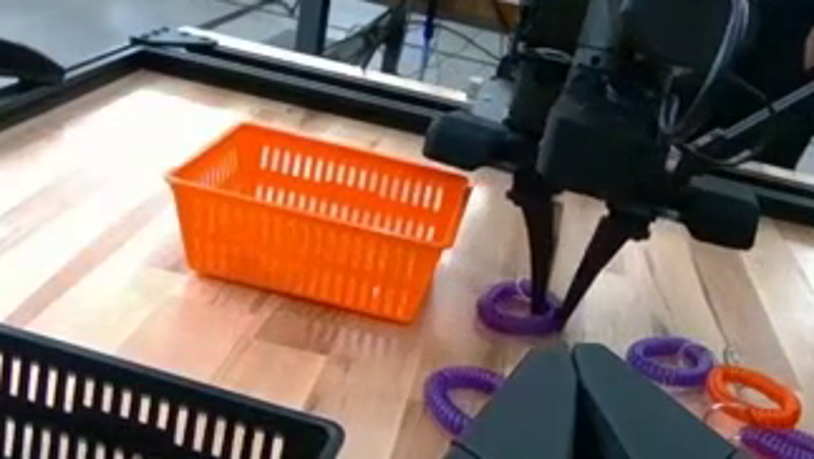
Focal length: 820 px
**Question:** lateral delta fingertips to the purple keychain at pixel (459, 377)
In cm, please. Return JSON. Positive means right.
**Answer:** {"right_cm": -3.5}

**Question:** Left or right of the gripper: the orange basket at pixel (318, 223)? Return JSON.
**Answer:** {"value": "left"}

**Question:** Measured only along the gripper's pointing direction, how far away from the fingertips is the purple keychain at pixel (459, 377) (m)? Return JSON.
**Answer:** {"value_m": 0.263}

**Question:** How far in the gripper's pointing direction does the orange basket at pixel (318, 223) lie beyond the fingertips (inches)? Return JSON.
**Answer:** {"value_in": 11.8}

